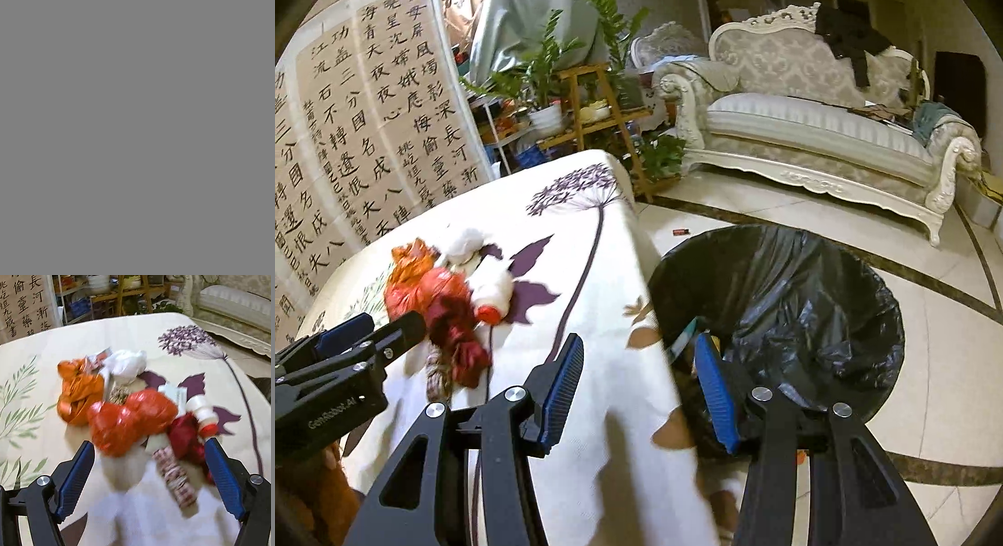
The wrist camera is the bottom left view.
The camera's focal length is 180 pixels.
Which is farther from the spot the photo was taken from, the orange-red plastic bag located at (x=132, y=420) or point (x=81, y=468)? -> I think the orange-red plastic bag located at (x=132, y=420).
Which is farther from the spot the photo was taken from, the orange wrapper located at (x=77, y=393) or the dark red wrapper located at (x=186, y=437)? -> I think the orange wrapper.
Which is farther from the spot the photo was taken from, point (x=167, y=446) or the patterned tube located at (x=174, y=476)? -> I think point (x=167, y=446).
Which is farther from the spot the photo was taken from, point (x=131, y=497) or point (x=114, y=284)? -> I think point (x=114, y=284).
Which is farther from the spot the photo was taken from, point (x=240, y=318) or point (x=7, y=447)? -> I think point (x=240, y=318).
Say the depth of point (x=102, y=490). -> Estimated at 146 millimetres.
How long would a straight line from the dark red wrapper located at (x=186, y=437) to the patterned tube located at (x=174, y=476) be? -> The distance is about 33 millimetres.
